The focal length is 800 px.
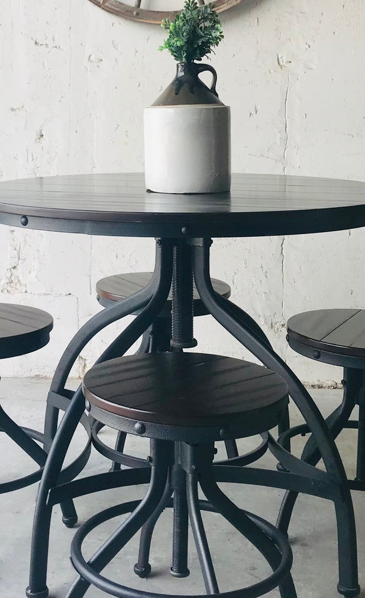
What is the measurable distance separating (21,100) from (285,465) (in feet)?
6.56

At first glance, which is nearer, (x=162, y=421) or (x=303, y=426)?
(x=162, y=421)

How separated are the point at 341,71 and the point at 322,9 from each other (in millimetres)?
258

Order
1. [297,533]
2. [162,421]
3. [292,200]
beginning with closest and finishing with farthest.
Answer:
[162,421] < [292,200] < [297,533]

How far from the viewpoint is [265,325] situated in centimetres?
337

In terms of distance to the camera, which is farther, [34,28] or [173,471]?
[34,28]

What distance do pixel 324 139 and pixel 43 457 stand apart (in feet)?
5.75

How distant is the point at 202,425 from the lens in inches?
56.3

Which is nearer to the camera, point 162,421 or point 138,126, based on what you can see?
point 162,421

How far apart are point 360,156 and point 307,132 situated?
231 millimetres

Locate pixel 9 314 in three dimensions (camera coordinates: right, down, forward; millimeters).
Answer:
(-474, 42, 2193)

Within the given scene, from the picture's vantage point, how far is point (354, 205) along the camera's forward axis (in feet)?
5.39

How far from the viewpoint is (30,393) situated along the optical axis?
3.31 metres

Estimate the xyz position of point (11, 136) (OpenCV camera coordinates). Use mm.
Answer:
(-719, -682, 3310)

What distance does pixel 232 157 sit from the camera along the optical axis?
327cm

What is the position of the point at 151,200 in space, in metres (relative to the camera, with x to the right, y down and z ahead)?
(-0.07, -0.21, 1.71)

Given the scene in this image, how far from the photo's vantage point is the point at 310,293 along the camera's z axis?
3.33 m

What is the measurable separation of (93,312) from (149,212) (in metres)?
1.93

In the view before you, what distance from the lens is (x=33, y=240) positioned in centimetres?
338

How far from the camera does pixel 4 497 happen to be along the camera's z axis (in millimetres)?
2361

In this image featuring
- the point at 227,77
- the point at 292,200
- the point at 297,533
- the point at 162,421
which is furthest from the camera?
the point at 227,77

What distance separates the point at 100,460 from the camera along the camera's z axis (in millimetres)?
2667

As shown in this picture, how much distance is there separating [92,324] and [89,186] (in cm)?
37
